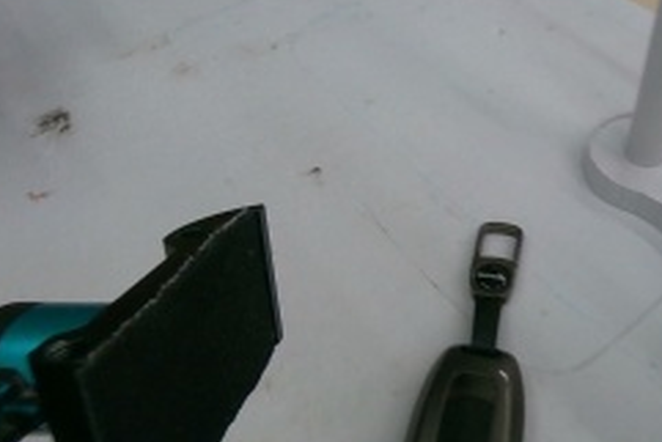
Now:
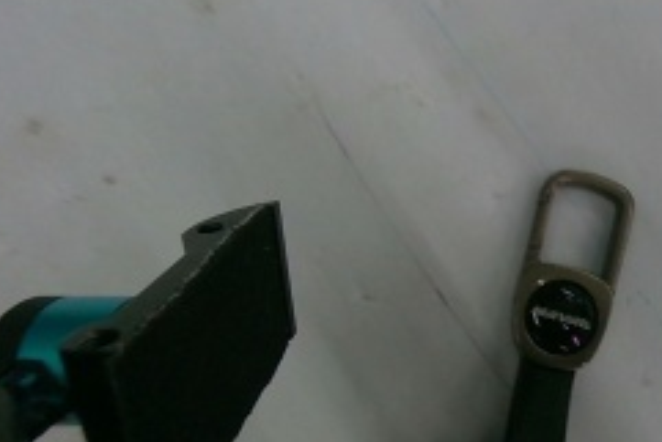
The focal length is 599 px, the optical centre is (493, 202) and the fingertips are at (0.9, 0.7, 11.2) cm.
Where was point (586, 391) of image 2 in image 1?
[512, 319]
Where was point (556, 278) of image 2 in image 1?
[488, 262]
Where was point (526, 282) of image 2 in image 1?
[474, 267]
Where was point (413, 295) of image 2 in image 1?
[420, 285]
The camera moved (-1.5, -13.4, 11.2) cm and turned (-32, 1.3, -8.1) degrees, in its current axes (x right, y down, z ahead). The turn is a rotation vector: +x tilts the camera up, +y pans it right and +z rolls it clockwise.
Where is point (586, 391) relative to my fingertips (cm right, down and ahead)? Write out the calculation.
Same point in image 1: (512, 319)
Lens distortion: small
With the camera's turn undone = (512, 319) rotated by (32, -1.3, 8.1) degrees = (506, -25)
Shift in y = -25 − 391 = -416 px
Pixels from centre = -25 − 202 = -227 px
Depth = (focal length × move down − pixels from centre × move ahead) ÷ shift = (599 × (-13.4) − (-227) × 11.2) ÷ (-416) = (-8026.6 − (-2542.4)) ÷ (-416) = -5484.2 ÷ (-416) = 13.2 cm
Right of the camera = (x − centre x) × depth ÷ focal length = (586 − 493) × 13.2 ÷ 599 = 2.0 cm
Down from the camera = (y − centre y) × depth ÷ focal length = (391 − 202) × 13.2 ÷ 599 = 4.2 cm
From the fingertips = (right, down, depth) − fingertips = (2.0, 4.2, 13.2) − (0.9, 0.7, 11.2) = (1.1, 3.5, 2.0) cm
Would closing now pinch that exact spot? no
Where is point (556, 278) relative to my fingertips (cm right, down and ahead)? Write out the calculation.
Same point in image 1: (488, 262)
Lens distortion: small
With the camera's turn undone = (488, 262) rotated by (32, -1.3, 8.1) degrees = (489, -95)
Shift in y = -95 − 278 = -373 px
Pixels from centre = -95 − 202 = -297 px
Depth = (focal length × move down − pixels from centre × move ahead) ÷ shift = (599 × (-13.4) − (-297) × 11.2) ÷ (-373) = (-8026.6 − (-3326.4)) ÷ (-373) = -4700.2 ÷ (-373) = 12.6 cm
Right of the camera = (x − centre x) × depth ÷ focal length = (556 − 493) × 12.6 ÷ 599 = 1.3 cm
Down from the camera = (y − centre y) × depth ÷ focal length = (278 − 202) × 12.6 ÷ 599 = 1.6 cm
From the fingertips = (right, down, depth) − fingertips = (1.3, 1.6, 12.6) − (0.9, 0.7, 11.2) = (0.4, 0.9, 1.4) cm
Would closing now pinch that exact spot? maybe
